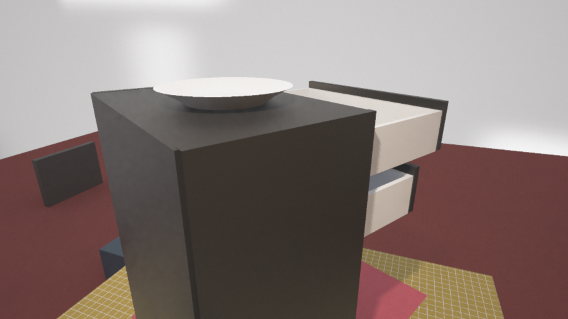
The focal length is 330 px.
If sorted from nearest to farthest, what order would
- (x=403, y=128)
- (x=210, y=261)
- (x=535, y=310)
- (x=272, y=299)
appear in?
1. (x=210, y=261)
2. (x=272, y=299)
3. (x=403, y=128)
4. (x=535, y=310)

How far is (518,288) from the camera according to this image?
2.021 m

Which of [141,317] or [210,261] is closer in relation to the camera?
[210,261]

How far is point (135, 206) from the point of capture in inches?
16.81

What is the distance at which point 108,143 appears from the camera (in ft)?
1.596

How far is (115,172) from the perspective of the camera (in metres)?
0.498

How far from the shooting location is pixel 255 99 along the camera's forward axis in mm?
388

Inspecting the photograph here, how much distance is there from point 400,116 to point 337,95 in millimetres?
156

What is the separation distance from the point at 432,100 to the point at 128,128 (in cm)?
46.3

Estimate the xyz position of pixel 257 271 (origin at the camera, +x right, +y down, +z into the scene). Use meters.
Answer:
(-0.028, 0.118, 0.348)

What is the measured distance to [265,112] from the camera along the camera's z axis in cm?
39.1

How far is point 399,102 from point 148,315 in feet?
1.861

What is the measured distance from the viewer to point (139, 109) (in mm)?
403

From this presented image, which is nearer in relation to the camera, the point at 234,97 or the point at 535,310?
the point at 234,97

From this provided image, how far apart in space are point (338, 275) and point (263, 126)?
0.242m

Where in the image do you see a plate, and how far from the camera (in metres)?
(223, 90), 0.503 metres

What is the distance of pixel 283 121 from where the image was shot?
0.350 meters

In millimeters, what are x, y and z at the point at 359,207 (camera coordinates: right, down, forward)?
(99, 63, 433)
